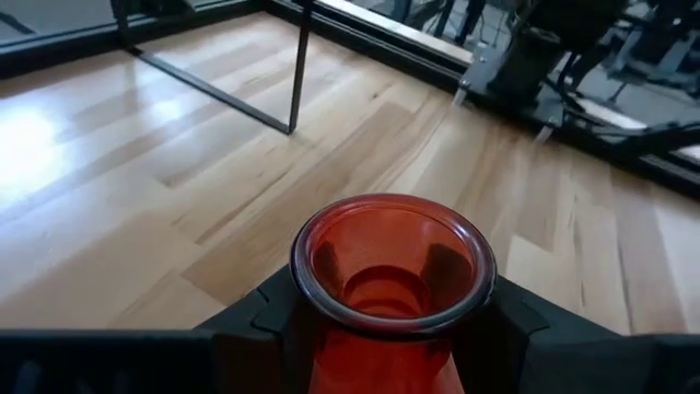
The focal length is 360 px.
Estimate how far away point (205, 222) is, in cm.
22.6
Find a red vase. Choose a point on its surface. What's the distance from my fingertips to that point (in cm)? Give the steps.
Where the fingertips would meet: pixel (385, 262), depth ~ 11.0 cm
Red vase: pixel (395, 264), depth ~ 9.6 cm
Forward = object depth - fingertip depth = 9.6 - 11.0 = -1.4 cm
Right of the fingertips ~ 0.2 cm
Down from the fingertips ~ -0.2 cm
Total distance = sqrt(forward**2 + right**2 + down**2) = sqrt((-1.4)**2 + 0.2**2 + (-0.2)**2) = 1.4 cm
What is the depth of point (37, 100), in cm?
27.1
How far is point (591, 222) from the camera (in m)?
0.323
